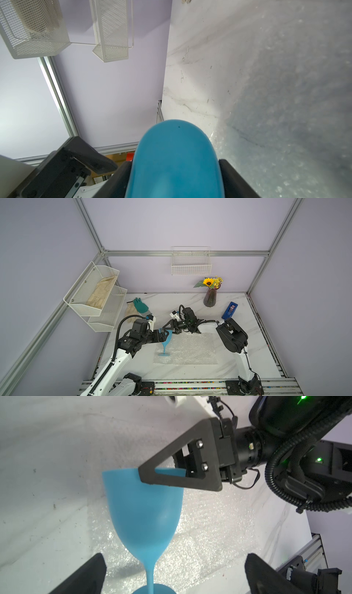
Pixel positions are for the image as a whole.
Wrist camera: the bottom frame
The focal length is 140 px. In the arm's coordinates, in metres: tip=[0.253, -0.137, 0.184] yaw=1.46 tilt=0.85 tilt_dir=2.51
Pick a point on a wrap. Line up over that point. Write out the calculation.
Wrap: pixel (208, 531)
Where the gripper would land: (146, 545)
Offset right in the picture ≈ 0.174 m
Offset up in the picture ≈ -0.001 m
Picture right, in the arm's axes = (cos(yaw), sin(yaw)) = (cos(1.46), sin(1.46)) = (0.111, 0.994)
Picture up, in the arm's axes = (-sin(yaw), cos(yaw)) = (-0.994, 0.111)
Move = offset right × picture right + offset up × picture up = 0.174 × (0.111, 0.994) + (-0.001) × (-0.994, 0.111) = (0.020, 0.173) m
New position = tip + move = (0.253, -0.137) + (0.020, 0.173) = (0.273, 0.036) m
Distance to move = √(0.020² + 0.173²) = 0.174 m
Lined up before moving (within 0.02 m)? 0.174 ≥ 0.02, so no
